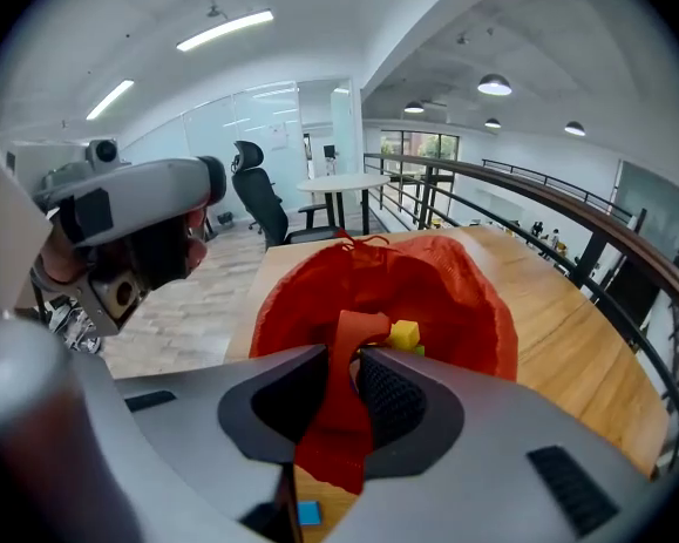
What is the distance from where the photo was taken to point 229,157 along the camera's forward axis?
8.302 ft

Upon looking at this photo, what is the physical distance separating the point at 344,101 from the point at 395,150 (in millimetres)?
3477

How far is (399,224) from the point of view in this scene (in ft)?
6.778

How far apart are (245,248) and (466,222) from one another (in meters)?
8.235

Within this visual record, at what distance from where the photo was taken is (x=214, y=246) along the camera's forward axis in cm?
254.0

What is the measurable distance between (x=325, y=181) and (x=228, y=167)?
2.285m

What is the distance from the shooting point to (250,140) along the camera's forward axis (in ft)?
7.899

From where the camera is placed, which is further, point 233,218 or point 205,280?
point 233,218

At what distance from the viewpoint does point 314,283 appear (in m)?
0.160

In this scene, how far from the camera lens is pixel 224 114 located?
6.692ft

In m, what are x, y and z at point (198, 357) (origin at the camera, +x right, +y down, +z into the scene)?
(-1.072, 0.665, 1.084)

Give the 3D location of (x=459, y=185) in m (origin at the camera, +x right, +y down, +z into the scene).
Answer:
(4.779, -3.384, 5.728)

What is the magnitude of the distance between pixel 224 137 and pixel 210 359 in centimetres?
338.4

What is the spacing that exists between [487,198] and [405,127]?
15.979 feet

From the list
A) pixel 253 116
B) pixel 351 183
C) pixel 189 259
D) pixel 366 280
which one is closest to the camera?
pixel 189 259

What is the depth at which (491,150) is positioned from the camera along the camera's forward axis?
15.168ft

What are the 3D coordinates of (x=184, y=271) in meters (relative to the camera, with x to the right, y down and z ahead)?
(-0.119, 0.002, 0.111)

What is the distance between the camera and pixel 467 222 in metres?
6.510

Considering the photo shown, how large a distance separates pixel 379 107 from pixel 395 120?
64.9cm

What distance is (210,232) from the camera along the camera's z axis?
9.812ft

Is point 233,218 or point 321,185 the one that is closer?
point 321,185

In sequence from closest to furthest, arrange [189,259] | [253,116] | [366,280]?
[189,259] < [366,280] < [253,116]

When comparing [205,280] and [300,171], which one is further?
[300,171]
